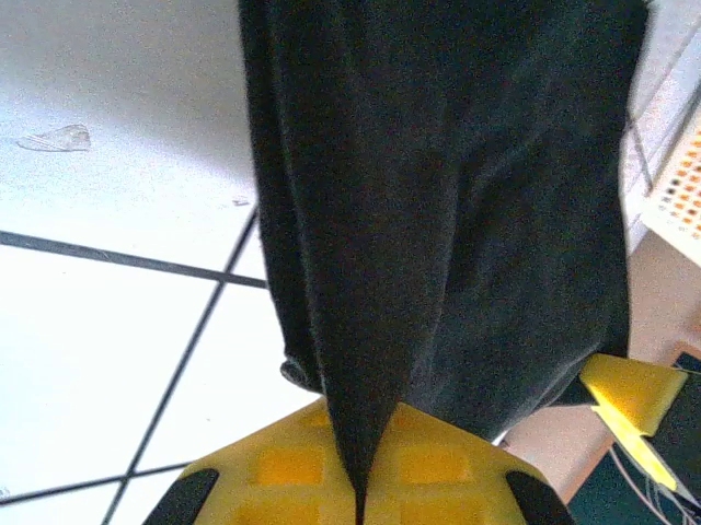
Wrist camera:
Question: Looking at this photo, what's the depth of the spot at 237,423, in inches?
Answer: 8.5 inches

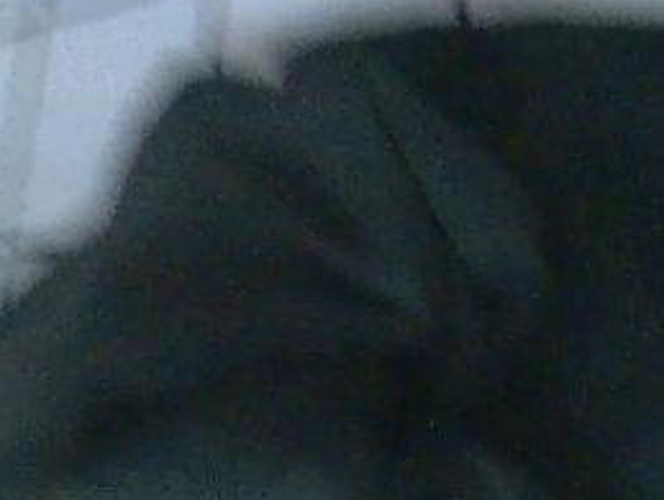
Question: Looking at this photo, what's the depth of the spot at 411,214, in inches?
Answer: 9.1 inches

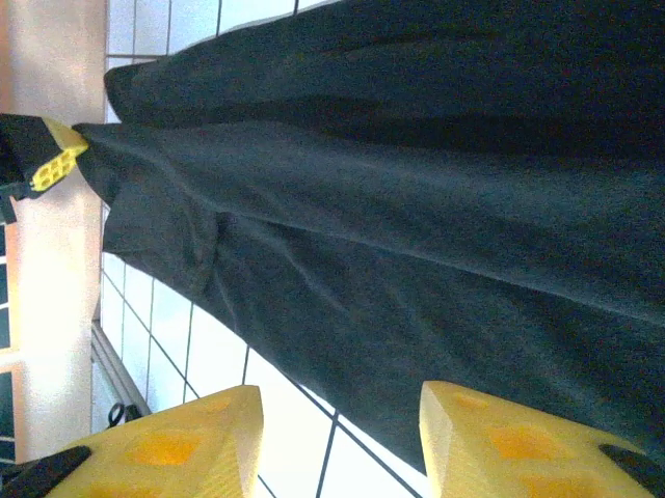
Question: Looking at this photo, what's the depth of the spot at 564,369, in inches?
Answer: 5.8 inches

